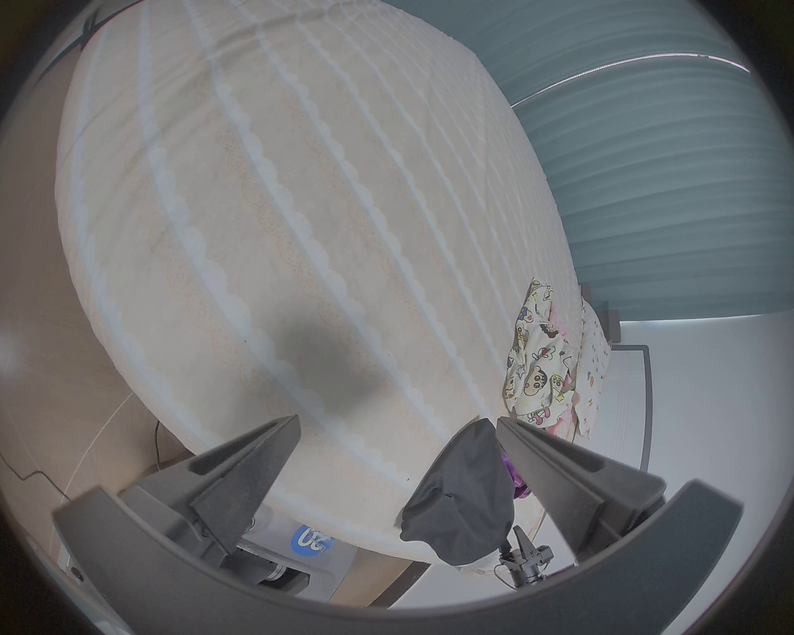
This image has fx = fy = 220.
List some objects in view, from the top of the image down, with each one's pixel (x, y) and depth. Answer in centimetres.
cartoon print cloth: [538, 386]; 32.5 cm
purple cloth: [522, 490]; 38.1 cm

